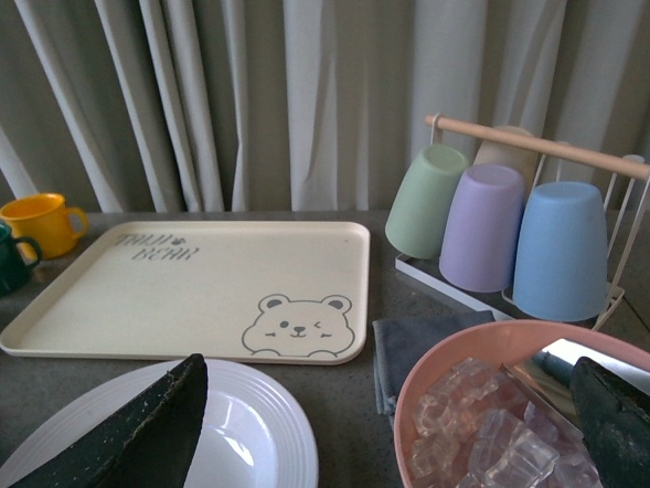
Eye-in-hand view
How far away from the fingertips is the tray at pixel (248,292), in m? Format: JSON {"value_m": 0.437}
